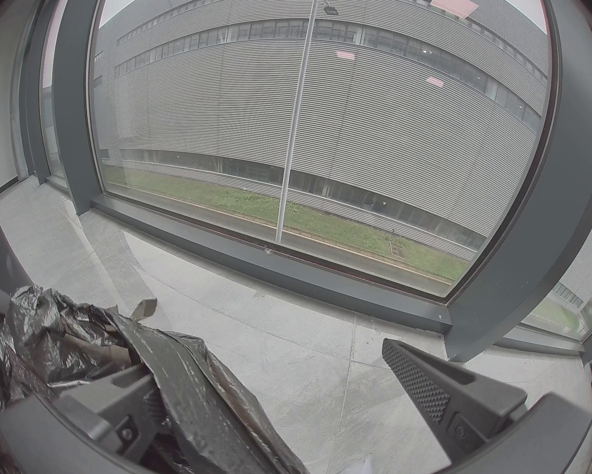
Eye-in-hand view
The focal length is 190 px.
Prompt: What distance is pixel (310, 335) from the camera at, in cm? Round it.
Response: ~35 centimeters

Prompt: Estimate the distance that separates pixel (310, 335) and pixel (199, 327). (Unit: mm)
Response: ~230 millimeters

